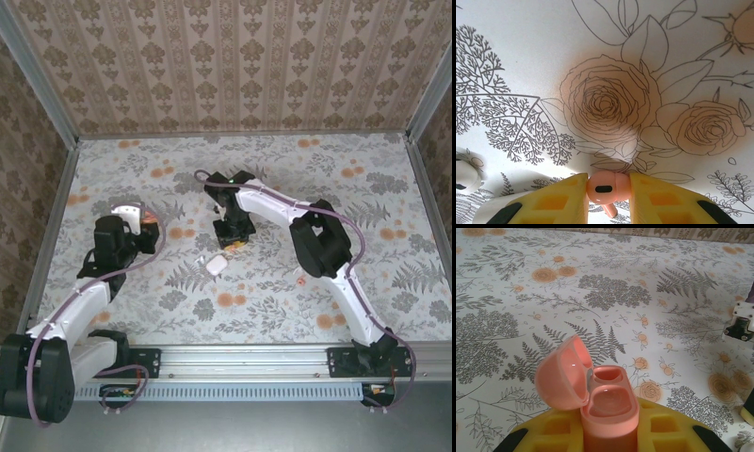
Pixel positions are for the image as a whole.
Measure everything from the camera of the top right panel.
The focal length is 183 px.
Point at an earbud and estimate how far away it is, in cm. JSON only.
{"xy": [603, 188], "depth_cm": 8.6}
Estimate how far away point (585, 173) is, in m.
0.088
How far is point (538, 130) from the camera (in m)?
0.087
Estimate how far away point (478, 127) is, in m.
0.093
